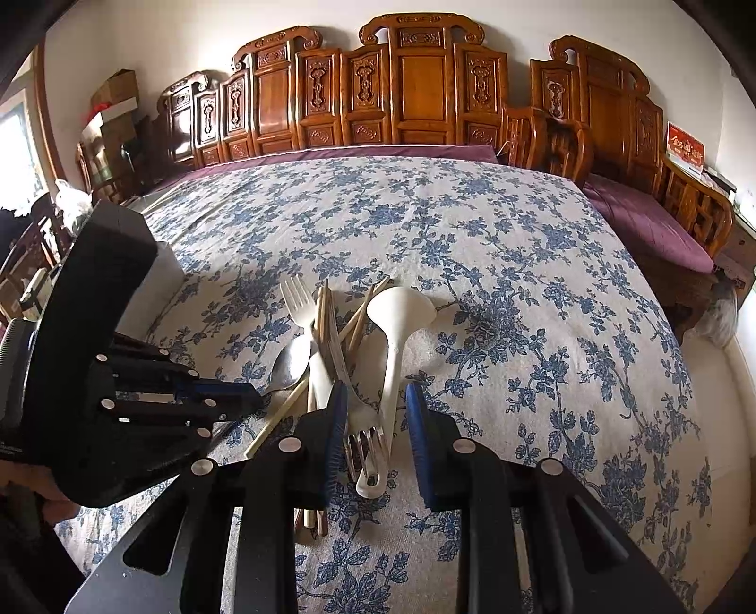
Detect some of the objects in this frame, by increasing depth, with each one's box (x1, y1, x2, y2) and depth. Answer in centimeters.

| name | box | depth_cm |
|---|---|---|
| wooden chopstick | [316, 279, 334, 537] | 12.8 |
| wooden chopstick | [303, 278, 330, 529] | 12.9 |
| metal fork | [329, 305, 385, 483] | 17.3 |
| wooden chopstick | [245, 277, 391, 459] | 18.3 |
| white plastic ladle | [356, 286, 436, 499] | 20.9 |
| metal spoon | [207, 335, 317, 453] | 21.4 |
| wooden chopstick | [346, 284, 377, 369] | 21.5 |
| white plastic fork | [279, 276, 333, 409] | 25.7 |
| carved wooden sofa | [158, 13, 590, 180] | 87.3 |

